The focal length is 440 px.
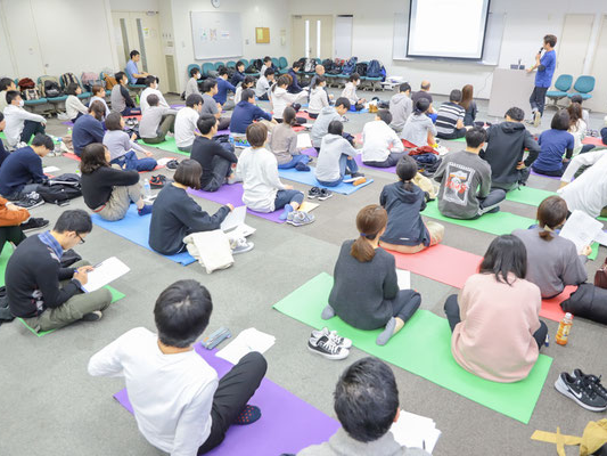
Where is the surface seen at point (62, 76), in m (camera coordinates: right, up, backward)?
(-5.60, 3.51, -10.36)

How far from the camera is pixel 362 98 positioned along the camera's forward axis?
11329 millimetres

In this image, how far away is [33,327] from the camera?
10.5 feet

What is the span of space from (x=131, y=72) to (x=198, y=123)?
266 inches

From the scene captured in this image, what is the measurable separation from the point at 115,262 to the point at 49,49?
29.8 ft

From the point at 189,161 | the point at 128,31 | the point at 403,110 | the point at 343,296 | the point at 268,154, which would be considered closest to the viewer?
the point at 343,296

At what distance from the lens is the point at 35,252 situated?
285cm

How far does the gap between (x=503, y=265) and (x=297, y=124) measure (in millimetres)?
6931

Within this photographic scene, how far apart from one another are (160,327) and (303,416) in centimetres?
112

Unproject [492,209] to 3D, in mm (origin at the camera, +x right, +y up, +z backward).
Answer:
(2245, 224, -5151)

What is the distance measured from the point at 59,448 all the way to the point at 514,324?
2580mm

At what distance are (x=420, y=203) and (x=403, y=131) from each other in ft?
10.6

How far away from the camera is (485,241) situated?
4551 mm

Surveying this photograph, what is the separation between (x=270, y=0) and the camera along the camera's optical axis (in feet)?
46.8

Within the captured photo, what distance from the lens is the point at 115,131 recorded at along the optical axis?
6.06 metres

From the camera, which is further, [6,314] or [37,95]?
[37,95]

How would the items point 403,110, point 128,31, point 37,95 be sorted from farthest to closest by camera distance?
1. point 128,31
2. point 37,95
3. point 403,110

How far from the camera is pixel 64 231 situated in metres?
2.95

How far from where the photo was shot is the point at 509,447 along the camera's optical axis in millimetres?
2307

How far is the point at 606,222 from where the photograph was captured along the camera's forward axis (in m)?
4.99

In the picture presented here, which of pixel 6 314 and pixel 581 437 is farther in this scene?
pixel 6 314

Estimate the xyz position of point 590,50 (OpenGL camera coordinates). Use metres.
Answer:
(6.67, 4.12, -10.02)

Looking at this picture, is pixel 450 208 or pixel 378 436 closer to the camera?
pixel 378 436
